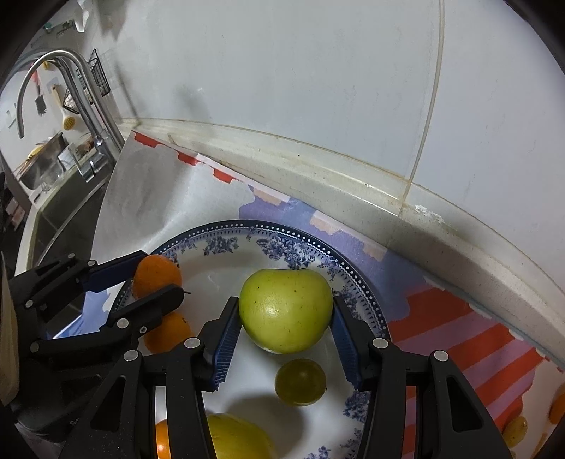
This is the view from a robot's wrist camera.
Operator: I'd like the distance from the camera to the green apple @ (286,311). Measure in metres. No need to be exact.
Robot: 0.10 metres
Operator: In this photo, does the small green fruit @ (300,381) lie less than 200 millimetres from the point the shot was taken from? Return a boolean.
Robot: true
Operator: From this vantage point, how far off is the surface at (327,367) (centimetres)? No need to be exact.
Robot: 11 centimetres
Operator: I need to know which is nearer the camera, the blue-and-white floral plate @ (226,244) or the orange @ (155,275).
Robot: the orange
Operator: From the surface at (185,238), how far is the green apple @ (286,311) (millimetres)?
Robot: 121 millimetres
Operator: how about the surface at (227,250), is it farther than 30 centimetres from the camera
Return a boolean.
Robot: false
